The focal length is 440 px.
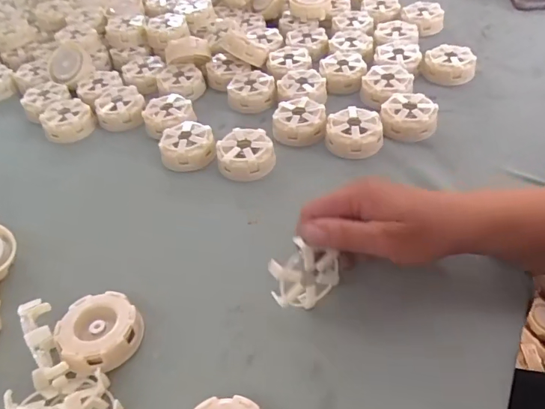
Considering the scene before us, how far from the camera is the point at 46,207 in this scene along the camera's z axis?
0.458m

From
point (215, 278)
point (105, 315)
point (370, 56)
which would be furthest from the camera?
point (370, 56)

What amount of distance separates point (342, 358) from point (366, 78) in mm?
342

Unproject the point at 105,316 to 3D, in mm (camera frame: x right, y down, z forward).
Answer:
(-132, 89, 347)

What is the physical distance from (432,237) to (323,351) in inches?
4.63

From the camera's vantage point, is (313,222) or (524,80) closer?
(313,222)

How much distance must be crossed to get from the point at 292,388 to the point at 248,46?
0.415 metres

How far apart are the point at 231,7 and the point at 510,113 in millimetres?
427

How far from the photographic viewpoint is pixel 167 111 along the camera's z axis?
0.515 m

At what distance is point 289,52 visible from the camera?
1.926 ft

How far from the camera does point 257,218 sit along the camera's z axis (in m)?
0.423

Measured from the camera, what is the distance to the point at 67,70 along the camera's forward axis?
0.579 m

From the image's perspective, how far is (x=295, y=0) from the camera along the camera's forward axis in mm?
640

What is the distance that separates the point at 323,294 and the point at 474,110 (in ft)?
0.998

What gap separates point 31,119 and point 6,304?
0.895 ft

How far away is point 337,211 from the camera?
331mm

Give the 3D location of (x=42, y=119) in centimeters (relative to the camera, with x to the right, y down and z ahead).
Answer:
(-27.5, -10.2, 52.5)

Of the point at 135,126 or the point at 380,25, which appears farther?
the point at 380,25

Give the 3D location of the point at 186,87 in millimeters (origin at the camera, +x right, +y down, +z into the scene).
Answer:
(-109, -149, 556)

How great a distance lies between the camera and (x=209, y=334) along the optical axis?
0.349 meters

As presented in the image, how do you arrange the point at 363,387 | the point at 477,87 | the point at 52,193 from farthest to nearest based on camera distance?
the point at 477,87 → the point at 52,193 → the point at 363,387

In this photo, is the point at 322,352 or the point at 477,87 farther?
the point at 477,87

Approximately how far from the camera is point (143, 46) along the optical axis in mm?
627
